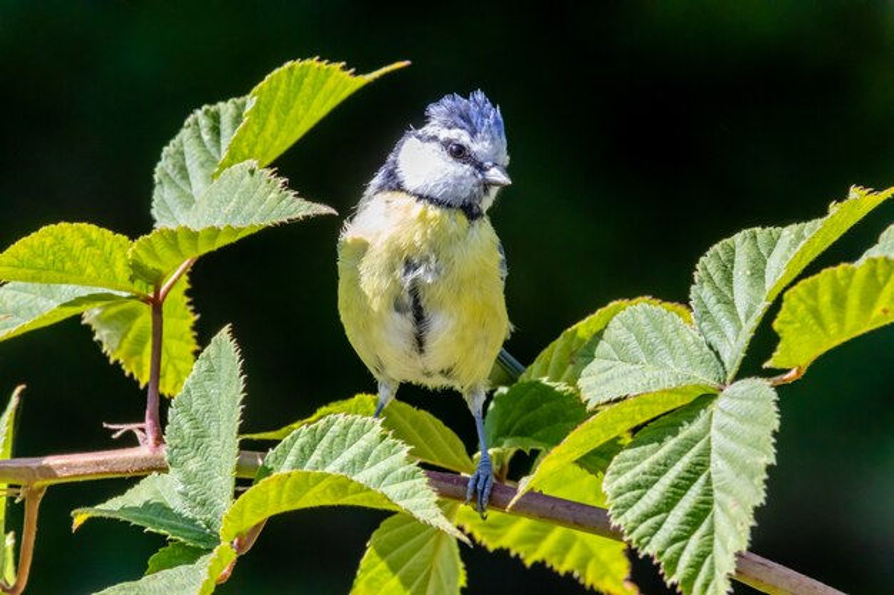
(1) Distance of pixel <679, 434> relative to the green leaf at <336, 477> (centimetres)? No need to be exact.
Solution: 9
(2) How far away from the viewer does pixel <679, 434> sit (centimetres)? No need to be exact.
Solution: 49
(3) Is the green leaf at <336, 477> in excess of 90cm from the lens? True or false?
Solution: False
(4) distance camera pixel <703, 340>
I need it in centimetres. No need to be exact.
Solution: 51
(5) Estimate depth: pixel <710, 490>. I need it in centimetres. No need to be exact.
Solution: 47
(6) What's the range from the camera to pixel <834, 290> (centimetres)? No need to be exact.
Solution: 47
